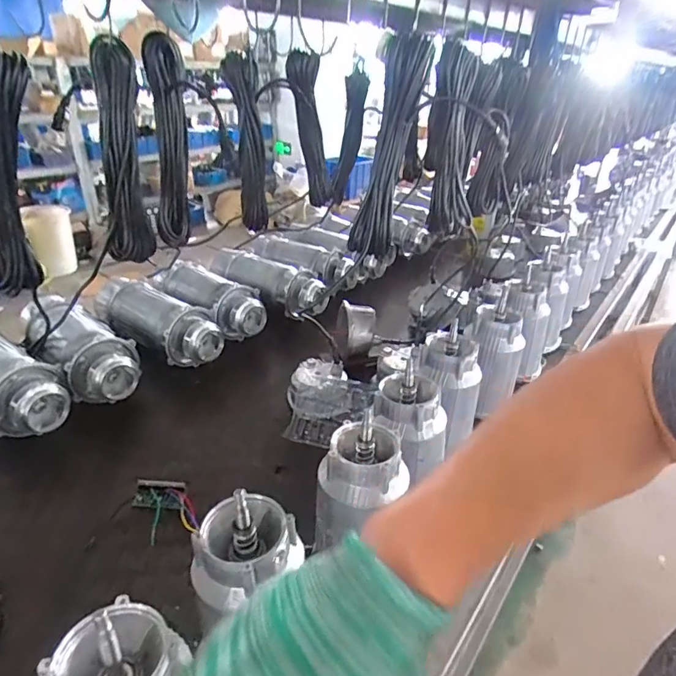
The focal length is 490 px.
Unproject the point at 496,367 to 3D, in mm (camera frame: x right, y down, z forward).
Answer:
(315, 58, 968)

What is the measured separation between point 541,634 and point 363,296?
3.669ft

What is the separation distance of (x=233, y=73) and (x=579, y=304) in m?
1.16

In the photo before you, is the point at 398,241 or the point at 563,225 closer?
the point at 398,241

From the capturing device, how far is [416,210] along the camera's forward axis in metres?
1.98

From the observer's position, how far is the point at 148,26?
0.82m

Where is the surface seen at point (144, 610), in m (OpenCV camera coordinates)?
(-0.171, 0.240, 0.431)

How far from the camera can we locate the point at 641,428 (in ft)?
1.06

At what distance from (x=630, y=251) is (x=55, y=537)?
214.6cm

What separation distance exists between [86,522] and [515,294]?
94.5 centimetres

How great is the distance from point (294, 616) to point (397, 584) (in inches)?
2.11

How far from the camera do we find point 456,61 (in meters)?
0.91

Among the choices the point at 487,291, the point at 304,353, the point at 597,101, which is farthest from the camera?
the point at 597,101

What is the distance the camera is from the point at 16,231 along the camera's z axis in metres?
0.75

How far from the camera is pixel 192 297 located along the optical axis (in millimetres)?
1289

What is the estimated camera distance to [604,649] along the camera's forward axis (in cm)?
135.7

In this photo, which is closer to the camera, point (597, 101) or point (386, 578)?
point (386, 578)

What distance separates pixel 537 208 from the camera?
2.25 metres

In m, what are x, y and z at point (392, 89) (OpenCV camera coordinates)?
(0.093, -0.422, 0.829)

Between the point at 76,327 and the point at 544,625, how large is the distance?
1.48 m

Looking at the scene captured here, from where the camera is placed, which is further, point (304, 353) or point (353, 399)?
point (304, 353)

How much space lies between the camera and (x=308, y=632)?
23.5 cm

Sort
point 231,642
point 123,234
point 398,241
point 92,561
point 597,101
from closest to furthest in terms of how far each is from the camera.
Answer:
point 231,642 → point 92,561 → point 123,234 → point 398,241 → point 597,101
